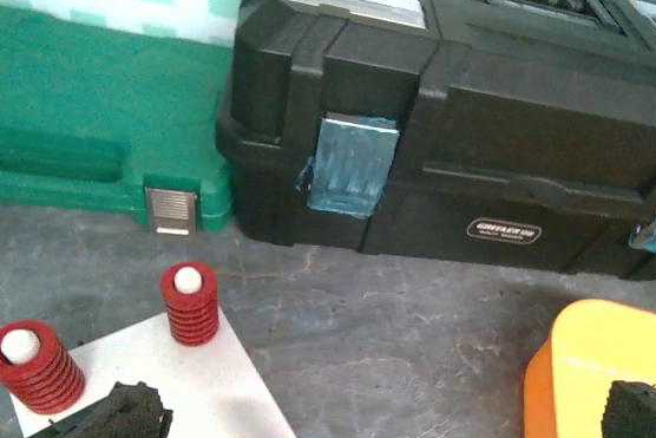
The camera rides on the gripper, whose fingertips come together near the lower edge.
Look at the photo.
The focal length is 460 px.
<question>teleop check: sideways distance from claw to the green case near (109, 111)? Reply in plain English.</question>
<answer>From here, 8.3 inches to the left.</answer>
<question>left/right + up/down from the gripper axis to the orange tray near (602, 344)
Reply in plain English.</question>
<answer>The gripper should go 6.7 inches to the right and 5.5 inches down.</answer>
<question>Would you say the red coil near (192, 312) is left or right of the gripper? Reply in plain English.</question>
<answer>For the red coil near (192, 312), it's left.</answer>
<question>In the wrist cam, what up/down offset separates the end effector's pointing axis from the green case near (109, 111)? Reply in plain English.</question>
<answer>Go 1.2 inches up.</answer>
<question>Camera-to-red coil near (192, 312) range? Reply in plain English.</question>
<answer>The depth is 10.5 inches.</answer>
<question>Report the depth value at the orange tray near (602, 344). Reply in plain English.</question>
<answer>Somewhere near 14.3 inches.</answer>
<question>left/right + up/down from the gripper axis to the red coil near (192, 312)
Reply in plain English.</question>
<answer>The sideways and vertical offset from the gripper's axis to the red coil near (192, 312) is 4.5 inches to the left and 2.6 inches down.</answer>
